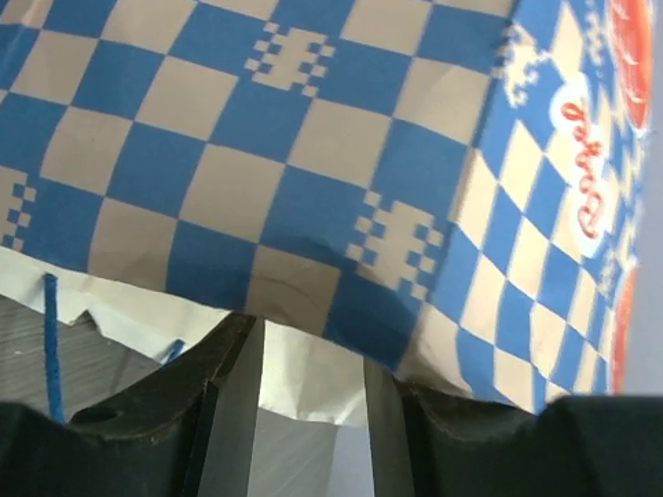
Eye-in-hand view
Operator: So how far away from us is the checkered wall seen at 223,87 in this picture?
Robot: approx. 10.8cm
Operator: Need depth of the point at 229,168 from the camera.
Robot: approx. 10.4cm
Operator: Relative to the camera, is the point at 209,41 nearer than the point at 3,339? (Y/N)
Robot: Y
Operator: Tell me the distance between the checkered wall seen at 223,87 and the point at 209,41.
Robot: approx. 1.1cm
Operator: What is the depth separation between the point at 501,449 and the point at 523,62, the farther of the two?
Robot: approx. 6.9cm
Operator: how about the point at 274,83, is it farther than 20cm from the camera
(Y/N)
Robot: N
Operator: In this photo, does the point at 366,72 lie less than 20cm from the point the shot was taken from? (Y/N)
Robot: Y
